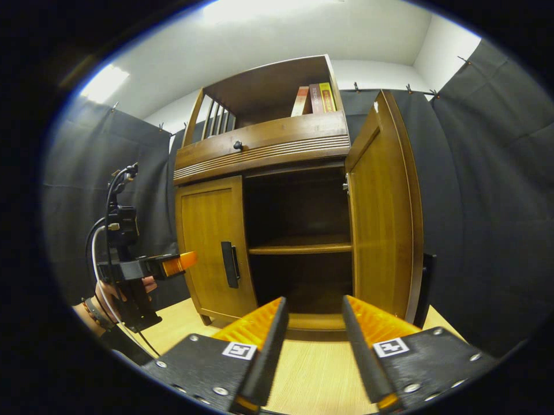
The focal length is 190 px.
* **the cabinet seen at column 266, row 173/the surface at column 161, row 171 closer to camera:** the cabinet seen at column 266, row 173
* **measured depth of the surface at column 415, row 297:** 108 mm
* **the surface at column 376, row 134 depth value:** 172 mm
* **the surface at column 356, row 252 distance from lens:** 350 mm
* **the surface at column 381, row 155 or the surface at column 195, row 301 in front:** the surface at column 381, row 155
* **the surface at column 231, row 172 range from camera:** 504 mm
